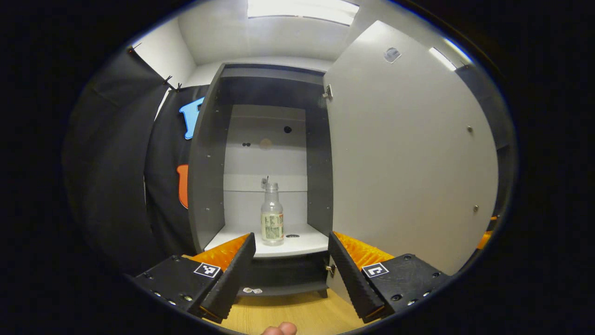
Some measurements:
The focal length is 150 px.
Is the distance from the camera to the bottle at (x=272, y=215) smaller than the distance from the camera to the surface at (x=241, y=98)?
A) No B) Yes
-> B) Yes
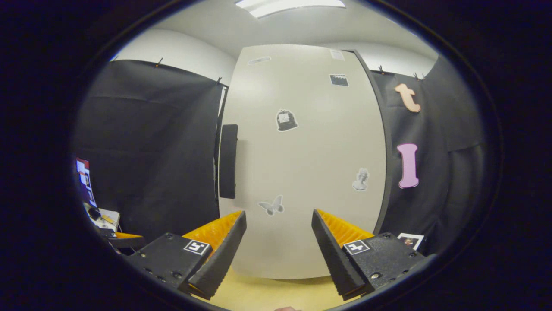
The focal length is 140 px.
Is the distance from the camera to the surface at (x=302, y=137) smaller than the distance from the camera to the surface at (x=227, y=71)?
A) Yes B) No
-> A) Yes
